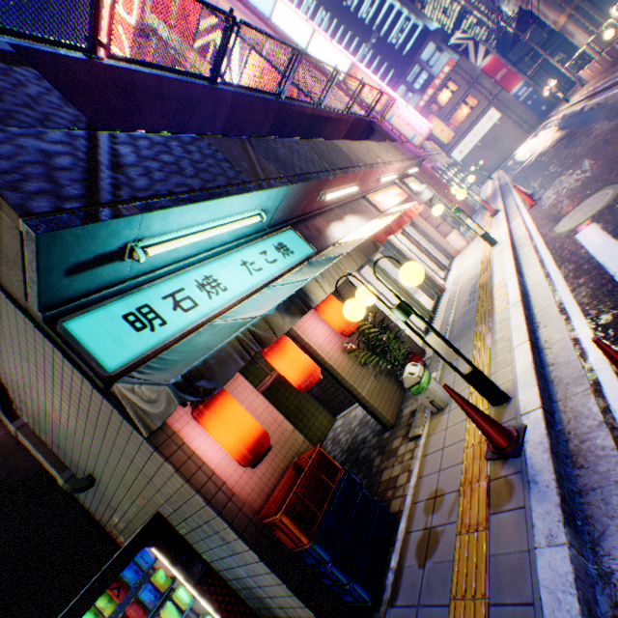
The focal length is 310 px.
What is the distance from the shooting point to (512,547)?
2307 mm

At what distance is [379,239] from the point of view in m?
6.75

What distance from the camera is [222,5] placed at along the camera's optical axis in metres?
21.2

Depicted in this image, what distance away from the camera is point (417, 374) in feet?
15.3

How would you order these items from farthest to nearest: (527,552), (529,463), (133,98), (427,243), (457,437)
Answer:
(427,243) > (133,98) > (457,437) > (529,463) > (527,552)

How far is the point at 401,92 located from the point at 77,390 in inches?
3039

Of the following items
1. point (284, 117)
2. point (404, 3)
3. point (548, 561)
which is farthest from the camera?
point (404, 3)

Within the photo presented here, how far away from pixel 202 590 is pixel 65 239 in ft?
11.6

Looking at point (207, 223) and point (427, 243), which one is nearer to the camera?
point (207, 223)

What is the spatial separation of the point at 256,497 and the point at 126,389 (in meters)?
2.00

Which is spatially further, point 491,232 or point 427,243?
point 427,243

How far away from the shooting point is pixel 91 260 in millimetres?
2938

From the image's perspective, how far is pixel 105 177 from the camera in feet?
9.95

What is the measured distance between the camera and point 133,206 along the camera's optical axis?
9.92 ft

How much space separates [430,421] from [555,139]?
824 inches

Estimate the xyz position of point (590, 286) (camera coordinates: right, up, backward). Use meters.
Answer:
(3.99, 0.32, -4.38)

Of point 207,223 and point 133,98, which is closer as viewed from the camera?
point 207,223

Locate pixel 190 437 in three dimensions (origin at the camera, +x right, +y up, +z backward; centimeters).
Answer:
(-141, -153, -367)

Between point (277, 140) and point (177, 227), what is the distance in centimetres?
366

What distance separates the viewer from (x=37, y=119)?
3.21 m

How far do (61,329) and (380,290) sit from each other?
12547mm

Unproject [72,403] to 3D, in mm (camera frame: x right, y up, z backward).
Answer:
(-2619, -1044, -3428)

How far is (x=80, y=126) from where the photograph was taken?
3500 millimetres
